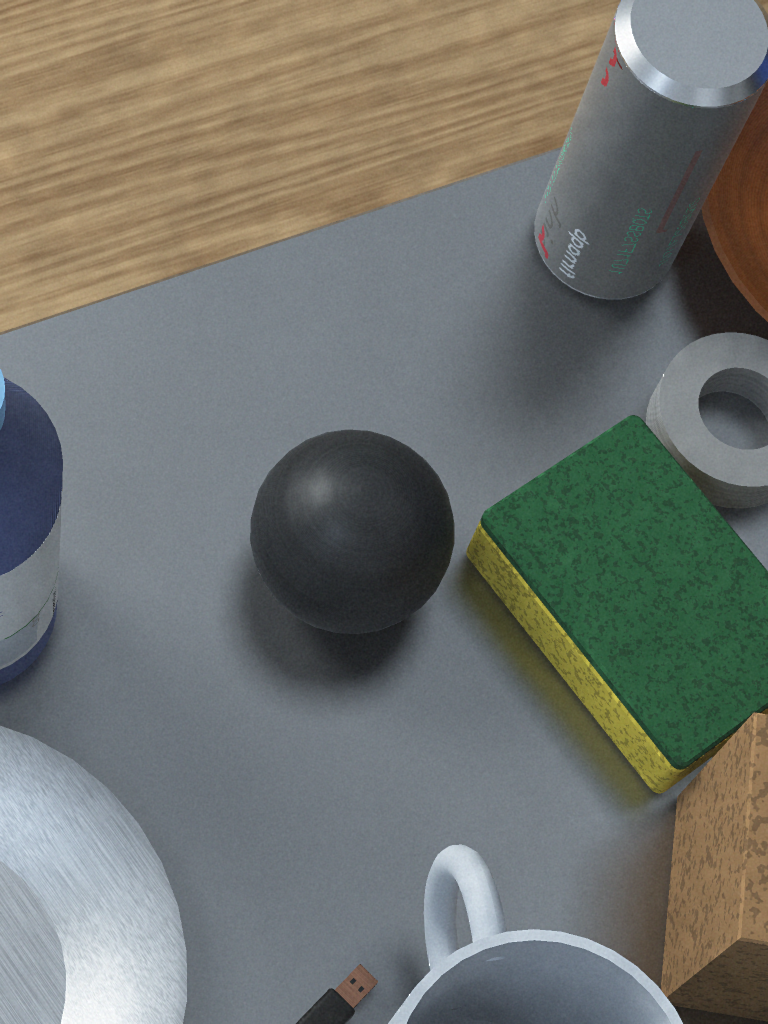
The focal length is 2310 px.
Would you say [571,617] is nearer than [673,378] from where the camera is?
Yes

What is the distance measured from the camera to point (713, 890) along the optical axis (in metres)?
0.70

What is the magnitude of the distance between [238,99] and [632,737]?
4.157ft

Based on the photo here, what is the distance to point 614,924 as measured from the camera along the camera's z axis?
2.455 ft

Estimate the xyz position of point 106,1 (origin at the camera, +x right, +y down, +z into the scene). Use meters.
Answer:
(-0.235, -0.432, 1.954)

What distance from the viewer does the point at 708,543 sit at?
2.527ft

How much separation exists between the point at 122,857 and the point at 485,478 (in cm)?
18.8

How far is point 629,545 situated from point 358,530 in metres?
0.10

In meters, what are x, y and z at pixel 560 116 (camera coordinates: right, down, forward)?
(0.151, -0.338, 1.974)

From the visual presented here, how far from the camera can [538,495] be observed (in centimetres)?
76.8

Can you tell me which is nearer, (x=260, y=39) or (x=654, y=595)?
(x=654, y=595)

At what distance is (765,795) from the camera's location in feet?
2.22

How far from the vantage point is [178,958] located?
0.71m

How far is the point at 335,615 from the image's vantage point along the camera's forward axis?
734 millimetres

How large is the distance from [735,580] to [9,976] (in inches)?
10.51

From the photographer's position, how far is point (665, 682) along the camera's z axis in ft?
2.45
